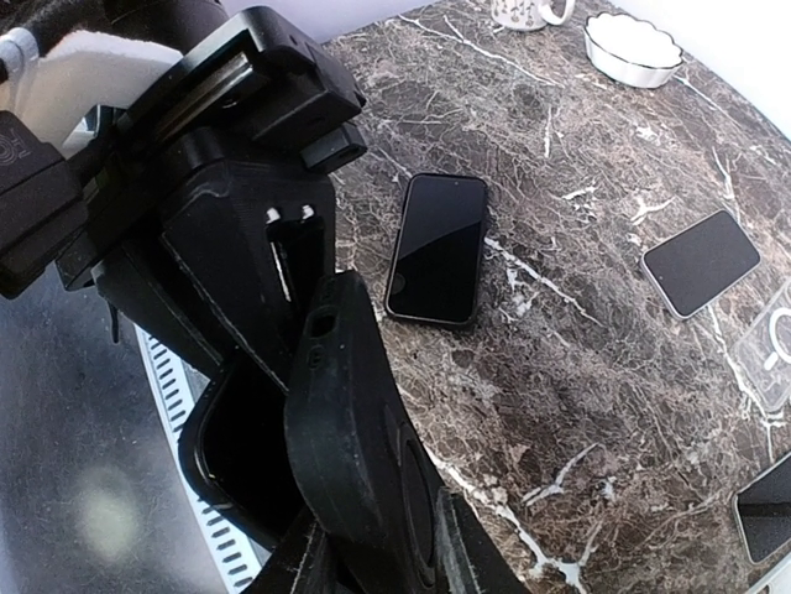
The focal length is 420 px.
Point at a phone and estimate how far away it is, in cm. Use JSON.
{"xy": [435, 271], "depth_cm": 35.0}
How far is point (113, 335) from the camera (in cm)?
37.6
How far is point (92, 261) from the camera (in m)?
0.09
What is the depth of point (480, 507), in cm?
27.5
